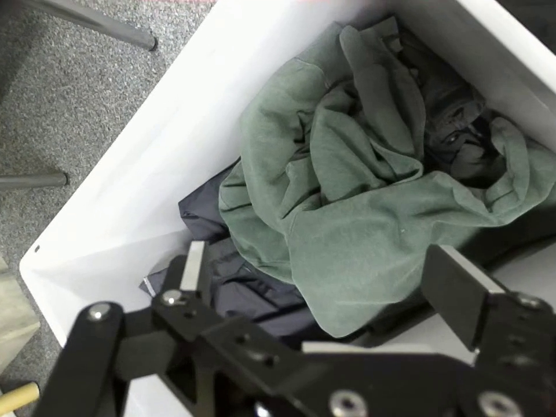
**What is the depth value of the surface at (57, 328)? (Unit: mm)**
Maybe 513mm.

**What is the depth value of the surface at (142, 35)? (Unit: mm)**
Maybe 1211mm.

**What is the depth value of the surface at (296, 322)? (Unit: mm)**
Maybe 655mm.

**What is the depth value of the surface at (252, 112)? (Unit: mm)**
Maybe 498mm.

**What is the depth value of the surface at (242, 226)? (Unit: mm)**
Maybe 596mm.

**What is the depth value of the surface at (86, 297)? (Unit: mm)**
Maybe 571mm.

